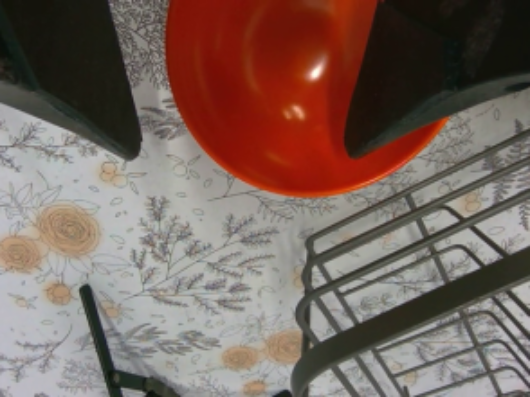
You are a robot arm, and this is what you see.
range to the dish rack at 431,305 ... 0.112 metres
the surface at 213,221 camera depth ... 0.223 metres
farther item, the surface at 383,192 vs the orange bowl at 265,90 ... The surface at 383,192
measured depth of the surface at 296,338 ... 0.274 metres
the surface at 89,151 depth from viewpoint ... 0.197 metres
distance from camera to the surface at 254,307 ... 0.257 metres
